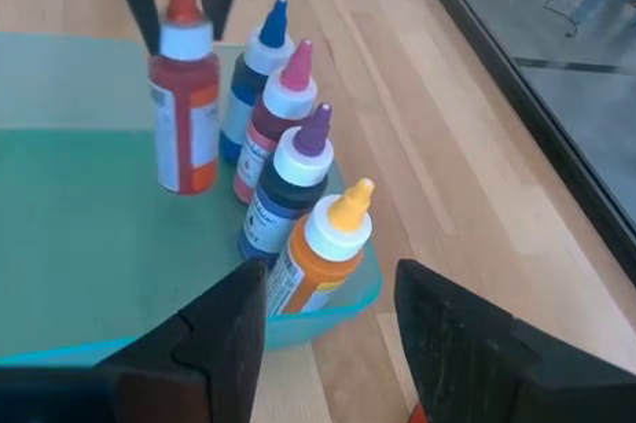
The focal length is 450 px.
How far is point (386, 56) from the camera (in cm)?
45.8
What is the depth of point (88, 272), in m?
0.249
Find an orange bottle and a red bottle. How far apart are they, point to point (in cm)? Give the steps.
Orange bottle: pixel (319, 261), depth: about 20.1 cm
Red bottle: pixel (184, 66), depth: about 20.9 cm
Offset in the image plane: about 11.0 cm
Depth offset = 20.9 - 20.1 = 0.8 cm
Distance = sqrt(offset in the image plane^2 + depth offset^2) = sqrt(11.0^2 + 0.8^2) = 11.0 cm
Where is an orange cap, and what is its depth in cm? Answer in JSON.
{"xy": [184, 14], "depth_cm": 20.1}
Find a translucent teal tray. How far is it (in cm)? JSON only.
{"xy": [29, 249], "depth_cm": 24.8}
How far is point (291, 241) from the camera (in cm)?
21.2
